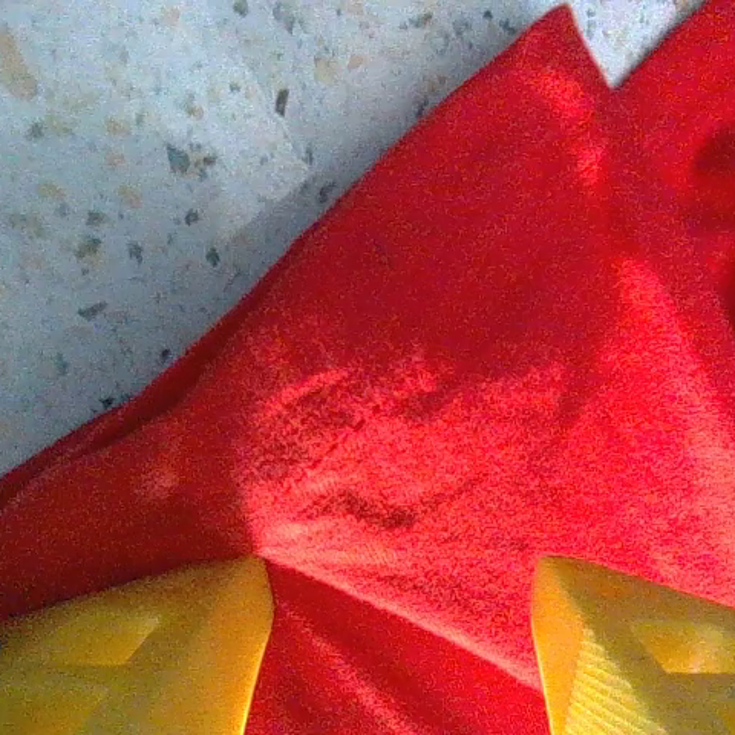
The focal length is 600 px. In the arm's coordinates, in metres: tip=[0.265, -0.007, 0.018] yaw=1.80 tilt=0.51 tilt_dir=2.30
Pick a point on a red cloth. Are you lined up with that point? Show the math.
Red cloth: pixel (576, 329)
Spot straight below the gripper: (385, 573)
Gap right in the picture ≈ 0.035 m
Gap up in the picture ≈ 0.037 m
Picture right, in the arm's axes = (cos(yaw), sin(yaw)) = (cos(1.80), sin(1.80)) = (-0.227, 0.974)
Picture up, in the arm's axes = (-sin(yaw), cos(yaw)) = (-0.974, -0.227)
Move = gap right × picture right + gap up × picture up = 0.035 × (-0.227, 0.974) + 0.037 × (-0.974, -0.227) = (-0.044, 0.026) m
Goal = tip + move = (0.265, -0.007) + (-0.044, 0.026) = (0.221, 0.019) m
Distance to move = √((-0.044)² + 0.026²) = 0.051 m
Lined up (within 0.02 m)? 0.051 ≥ 0.02, so no
